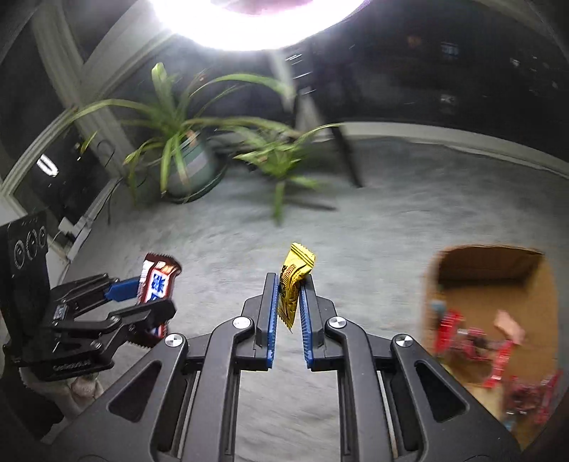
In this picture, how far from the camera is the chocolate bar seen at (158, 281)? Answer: ~0.158 m
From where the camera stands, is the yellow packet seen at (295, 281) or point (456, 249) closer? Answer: the yellow packet seen at (295, 281)
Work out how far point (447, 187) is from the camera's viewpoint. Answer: ~0.270 m
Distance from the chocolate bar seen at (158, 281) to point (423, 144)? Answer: ~0.458 m
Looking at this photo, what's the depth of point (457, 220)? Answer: ~0.234 m
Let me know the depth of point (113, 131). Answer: ~0.562 m
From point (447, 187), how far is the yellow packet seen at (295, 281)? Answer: ~0.309 m
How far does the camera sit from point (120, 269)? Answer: ~0.356 m
